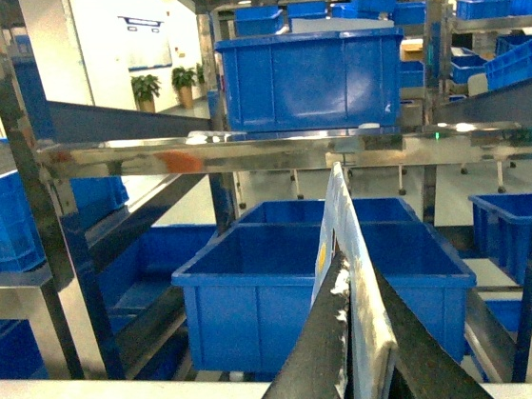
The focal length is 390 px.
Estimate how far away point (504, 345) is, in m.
0.64
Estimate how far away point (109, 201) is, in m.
0.82
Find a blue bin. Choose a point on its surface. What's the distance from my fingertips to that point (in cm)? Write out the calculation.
Where the fingertips would meet: at (347, 266), depth ≈ 10.0 cm
Blue bin: at (311, 80), depth ≈ 71.5 cm
Forward = object depth − fingertip depth = 71.5 − 10.0 = 61.5 cm
Right of the fingertips ≈ -1.3 cm
Down from the fingertips ≈ -20.7 cm
Total distance = √(forward² + right² + down²) = √(61.5² + (-1.3)² + (-20.7)²) = 64.9 cm
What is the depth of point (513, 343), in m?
0.62
